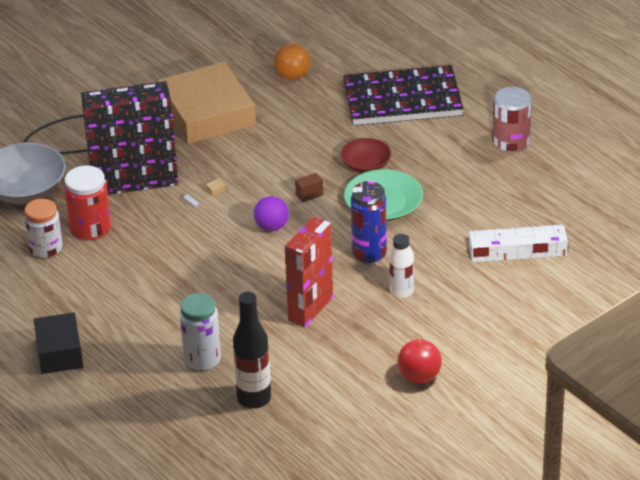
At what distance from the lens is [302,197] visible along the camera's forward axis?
4381mm

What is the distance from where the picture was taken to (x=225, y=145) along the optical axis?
4.533 metres

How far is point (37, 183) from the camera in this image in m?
4.452

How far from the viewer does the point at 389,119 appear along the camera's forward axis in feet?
15.000

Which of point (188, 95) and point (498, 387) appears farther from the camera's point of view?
point (188, 95)

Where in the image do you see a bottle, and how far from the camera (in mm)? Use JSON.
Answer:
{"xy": [251, 356], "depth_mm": 3883}

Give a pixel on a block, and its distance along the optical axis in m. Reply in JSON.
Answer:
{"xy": [309, 187], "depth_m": 4.374}

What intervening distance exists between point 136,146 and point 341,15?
27.81 inches

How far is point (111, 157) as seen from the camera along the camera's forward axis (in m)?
4.368

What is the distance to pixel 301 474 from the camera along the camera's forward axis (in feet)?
12.598

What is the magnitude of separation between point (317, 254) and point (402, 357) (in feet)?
0.816

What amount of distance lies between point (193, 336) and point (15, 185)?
0.657 metres

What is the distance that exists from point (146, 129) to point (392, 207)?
49.0 centimetres

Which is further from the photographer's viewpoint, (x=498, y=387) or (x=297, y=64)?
(x=297, y=64)

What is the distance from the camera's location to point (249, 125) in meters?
4.575

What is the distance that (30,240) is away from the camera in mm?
4265

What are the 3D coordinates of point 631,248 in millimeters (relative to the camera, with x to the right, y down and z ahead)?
(579, 16, 4258)

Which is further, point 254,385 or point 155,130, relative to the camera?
point 155,130

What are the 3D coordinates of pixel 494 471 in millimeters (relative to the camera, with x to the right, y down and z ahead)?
(292, 387, 3832)
